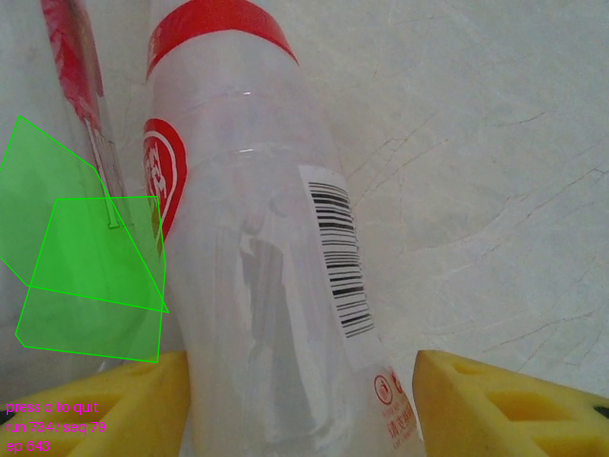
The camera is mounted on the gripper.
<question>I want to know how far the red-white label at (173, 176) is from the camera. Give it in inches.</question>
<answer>3.3 inches or so.</answer>
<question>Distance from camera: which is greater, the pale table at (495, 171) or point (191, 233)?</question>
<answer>The more distant is the pale table at (495, 171).</answer>
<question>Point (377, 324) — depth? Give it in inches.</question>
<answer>It's about 5.3 inches away.</answer>
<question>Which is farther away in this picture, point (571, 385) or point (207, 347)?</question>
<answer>Point (571, 385).</answer>
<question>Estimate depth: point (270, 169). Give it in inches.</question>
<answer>3.1 inches, roughly.</answer>
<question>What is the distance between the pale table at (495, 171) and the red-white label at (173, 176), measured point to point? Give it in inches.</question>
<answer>Around 5.4 inches, point to point.</answer>
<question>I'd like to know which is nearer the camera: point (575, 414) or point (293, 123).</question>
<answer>That would be point (575, 414).</answer>
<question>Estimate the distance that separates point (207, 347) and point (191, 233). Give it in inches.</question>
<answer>They're about 1.0 inches apart.</answer>
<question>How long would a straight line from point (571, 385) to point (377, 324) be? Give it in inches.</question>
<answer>My estimate is 3.3 inches.</answer>
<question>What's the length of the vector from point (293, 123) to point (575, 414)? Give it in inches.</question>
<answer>The distance is about 3.1 inches.</answer>
